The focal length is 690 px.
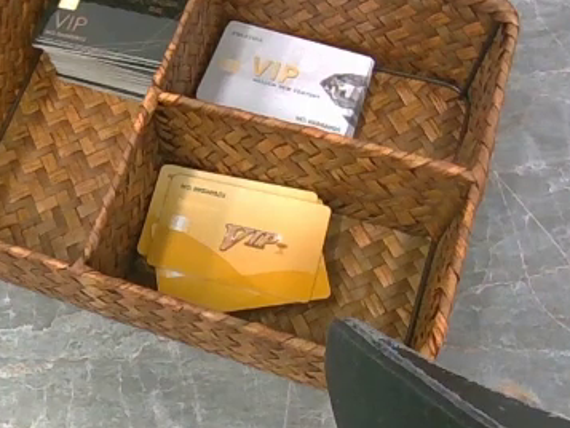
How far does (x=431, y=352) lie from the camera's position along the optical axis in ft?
0.945

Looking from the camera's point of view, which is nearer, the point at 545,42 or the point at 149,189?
the point at 149,189

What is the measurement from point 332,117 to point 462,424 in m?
0.305

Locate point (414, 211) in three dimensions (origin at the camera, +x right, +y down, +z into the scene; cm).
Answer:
(6.1, 0.0, 36.2)

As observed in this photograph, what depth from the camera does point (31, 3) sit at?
39.5 cm

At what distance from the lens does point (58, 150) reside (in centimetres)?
39.7

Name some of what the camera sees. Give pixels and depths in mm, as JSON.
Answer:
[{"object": "silver card", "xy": [288, 79], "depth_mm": 398}, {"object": "credit cards", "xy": [240, 240], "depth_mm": 359}, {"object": "woven basket", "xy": [225, 320], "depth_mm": 286}]

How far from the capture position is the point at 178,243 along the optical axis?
356 millimetres

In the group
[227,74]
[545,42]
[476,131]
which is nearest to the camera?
[476,131]

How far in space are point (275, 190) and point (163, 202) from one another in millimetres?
59

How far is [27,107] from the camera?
16.07 inches

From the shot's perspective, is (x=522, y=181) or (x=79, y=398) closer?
(x=79, y=398)

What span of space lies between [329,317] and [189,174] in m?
0.105

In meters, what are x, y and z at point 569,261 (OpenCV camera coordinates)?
(0.141, 0.025, 0.389)

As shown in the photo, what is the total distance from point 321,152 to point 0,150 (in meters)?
0.196

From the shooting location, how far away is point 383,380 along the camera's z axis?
122 mm

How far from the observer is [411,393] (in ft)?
0.359

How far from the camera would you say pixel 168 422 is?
34.2 cm
